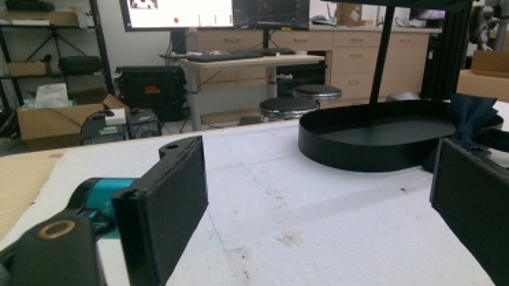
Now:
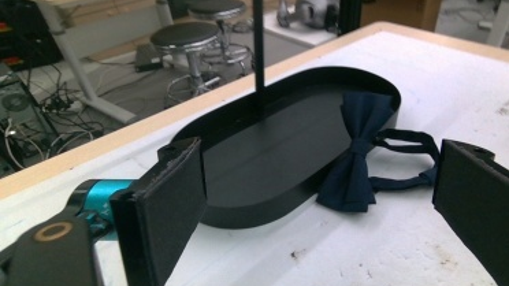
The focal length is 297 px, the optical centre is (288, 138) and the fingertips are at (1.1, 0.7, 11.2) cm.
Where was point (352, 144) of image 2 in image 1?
[458, 128]
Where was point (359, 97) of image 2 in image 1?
[465, 99]
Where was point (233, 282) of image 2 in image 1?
[351, 194]
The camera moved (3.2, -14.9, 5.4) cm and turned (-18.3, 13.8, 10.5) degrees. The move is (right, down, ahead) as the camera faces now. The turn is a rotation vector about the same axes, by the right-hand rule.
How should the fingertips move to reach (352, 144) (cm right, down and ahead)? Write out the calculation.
Match in image 1: (458, 128)
Lens distortion: small
Corrected for the turn = (458, 128) rotated by (18.3, -13.8, -10.5) degrees = (369, 10)
Parallax in y = 10 - 144 = -134 px
Pixels from centre = 10 - 138 = -128 px
Depth = (focal length * move down - pixels from centre * move ahead) / parallax = (297 * (-14.9) - (-128) * 5.4) / (-134) = (-4425.3 - (-691.2)) / (-134) = -3734.1 / (-134) = 27.9 cm
Right of the camera = (x - centre x) * depth / focal length = (352 - 288) * 27.9 / 297 = 6.0 cm
Down from the camera = (y - centre y) * depth / focal length = (144 - 138) * 27.9 / 297 = 0.6 cm
Offset = (right, down, depth) - fingertips = (6.0, 0.6, 27.9) - (1.1, 0.7, 11.2) = (4.9, -0.1, 16.7) cm
Is that point where the fingertips would close? no
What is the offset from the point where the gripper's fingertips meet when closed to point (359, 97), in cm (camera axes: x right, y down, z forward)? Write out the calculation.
Match in image 1: (465, 99)
Lens distortion: small
Corrected for the turn = (465, 99) rotated by (18.3, -13.8, -10.5) degrees = (374, -22)
Parallax in y = -22 - 97 = -119 px
Pixels from centre = -22 - 138 = -160 px
Depth = (focal length * move down - pixels from centre * move ahead) / parallax = (297 * (-14.9) - (-160) * 5.4) / (-119) = (-4425.3 - (-864)) / (-119) = -3561.3 / (-119) = 29.9 cm
Right of the camera = (x - centre x) * depth / focal length = (359 - 288) * 29.9 / 297 = 7.1 cm
Down from the camera = (y - centre y) * depth / focal length = (97 - 138) * 29.9 / 297 = -4.1 cm
Offset = (right, down, depth) - fingertips = (7.1, -4.1, 29.9) - (1.1, 0.7, 11.2) = (6.0, -4.8, 18.7) cm
Is that point where the fingertips would close? no
